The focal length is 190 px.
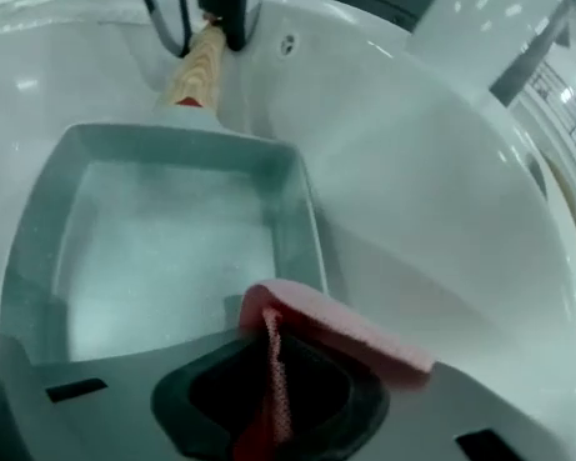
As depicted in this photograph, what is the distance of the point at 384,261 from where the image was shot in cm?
10.0

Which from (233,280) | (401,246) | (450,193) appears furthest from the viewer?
(233,280)

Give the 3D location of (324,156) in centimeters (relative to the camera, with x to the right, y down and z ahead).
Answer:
(2.3, -4.7, 11.6)

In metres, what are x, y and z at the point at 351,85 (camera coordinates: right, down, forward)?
(0.037, -0.082, 0.089)

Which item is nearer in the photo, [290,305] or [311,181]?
[290,305]

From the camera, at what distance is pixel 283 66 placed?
0.12 m

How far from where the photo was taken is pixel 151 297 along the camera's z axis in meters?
0.09

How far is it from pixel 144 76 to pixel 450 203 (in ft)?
0.87

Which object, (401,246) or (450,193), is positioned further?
(401,246)

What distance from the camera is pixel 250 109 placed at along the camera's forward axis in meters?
0.16

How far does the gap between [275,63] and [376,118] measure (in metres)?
0.10

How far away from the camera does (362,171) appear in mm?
99

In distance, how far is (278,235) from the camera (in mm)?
134

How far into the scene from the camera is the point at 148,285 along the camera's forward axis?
0.09 metres

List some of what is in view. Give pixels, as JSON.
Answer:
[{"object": "folded pink mesh scrubber", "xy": [329, 321]}]

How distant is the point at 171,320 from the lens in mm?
88

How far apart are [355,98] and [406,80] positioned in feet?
0.10

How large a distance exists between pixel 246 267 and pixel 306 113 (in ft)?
0.37
